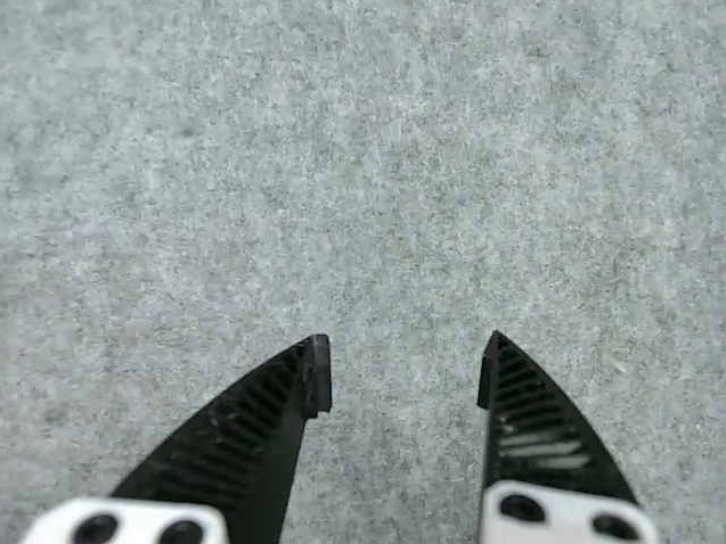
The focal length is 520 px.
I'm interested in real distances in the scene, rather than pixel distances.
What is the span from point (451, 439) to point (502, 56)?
0.17m

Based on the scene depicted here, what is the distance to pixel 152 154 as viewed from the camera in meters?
0.22

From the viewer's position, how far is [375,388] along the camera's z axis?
0.22 meters

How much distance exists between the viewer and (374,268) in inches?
8.83

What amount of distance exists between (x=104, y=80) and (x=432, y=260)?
6.27 inches

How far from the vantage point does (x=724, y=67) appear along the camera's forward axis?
25.8 cm

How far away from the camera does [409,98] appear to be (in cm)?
23.3

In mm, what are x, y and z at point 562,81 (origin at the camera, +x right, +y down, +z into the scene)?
(93, -89, 245)

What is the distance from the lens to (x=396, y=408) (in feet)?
0.72

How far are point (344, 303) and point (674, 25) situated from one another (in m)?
0.21

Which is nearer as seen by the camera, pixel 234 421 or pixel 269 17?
pixel 234 421

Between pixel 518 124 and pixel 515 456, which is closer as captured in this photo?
pixel 515 456

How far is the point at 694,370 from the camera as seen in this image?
0.796 ft

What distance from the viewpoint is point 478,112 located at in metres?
0.24

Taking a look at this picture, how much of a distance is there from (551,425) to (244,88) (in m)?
0.19

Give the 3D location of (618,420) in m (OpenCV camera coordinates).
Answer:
(0.114, 0.066, 0.236)

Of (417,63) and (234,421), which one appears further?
(417,63)

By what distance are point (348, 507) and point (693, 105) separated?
0.24m

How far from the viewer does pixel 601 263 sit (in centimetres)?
24.1

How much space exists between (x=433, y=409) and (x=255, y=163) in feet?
0.43

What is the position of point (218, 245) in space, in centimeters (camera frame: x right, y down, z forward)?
(-6.1, -1.1, 21.7)
